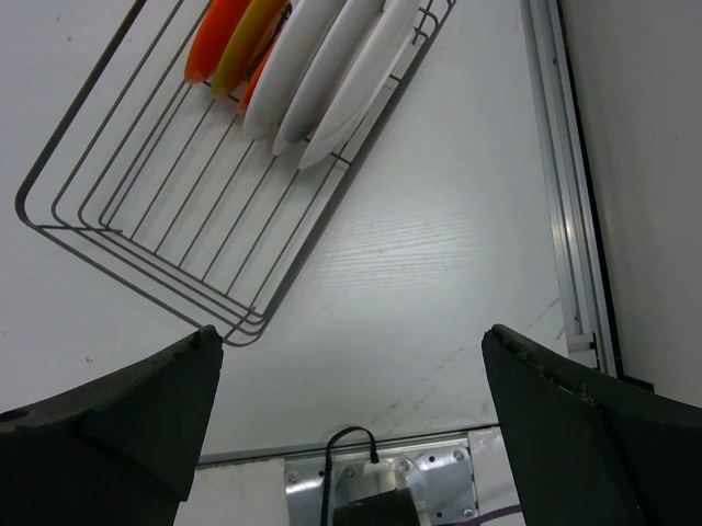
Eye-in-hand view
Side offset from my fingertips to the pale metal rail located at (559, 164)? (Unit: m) 0.244 m right
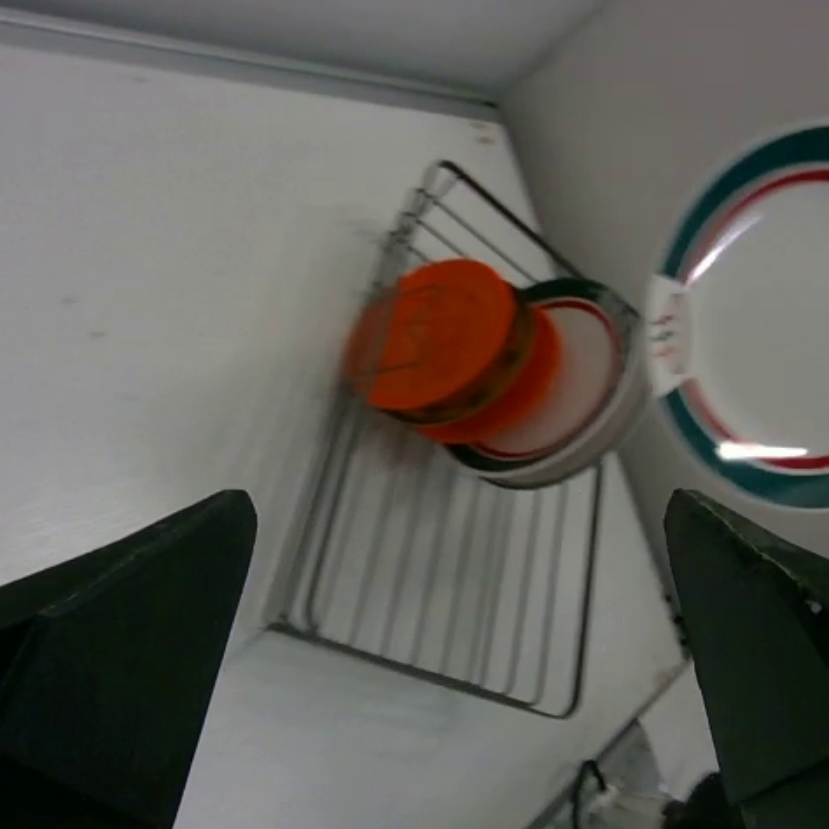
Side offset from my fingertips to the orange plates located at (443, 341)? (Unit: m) 0.021 m left
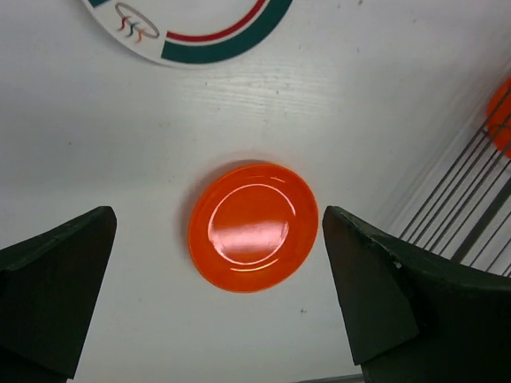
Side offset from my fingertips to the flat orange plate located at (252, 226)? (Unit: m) 0.033 m right
